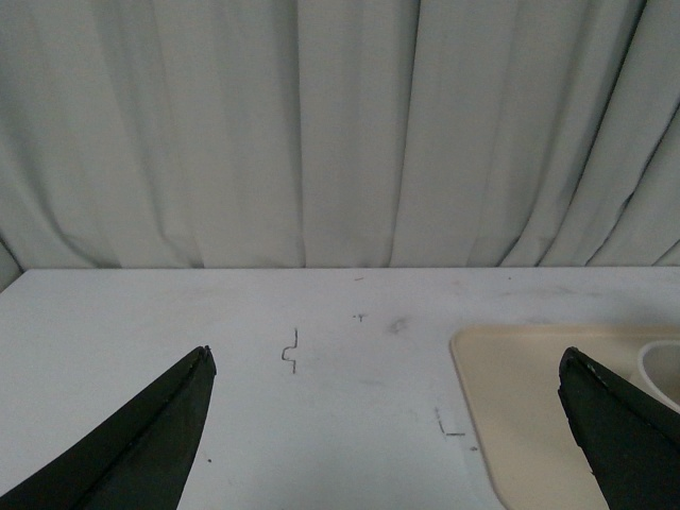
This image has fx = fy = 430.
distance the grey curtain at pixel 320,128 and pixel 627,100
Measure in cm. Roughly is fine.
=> About 34 cm
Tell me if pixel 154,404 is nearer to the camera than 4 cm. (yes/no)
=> No
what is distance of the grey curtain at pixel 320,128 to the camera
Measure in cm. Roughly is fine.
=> About 47 cm
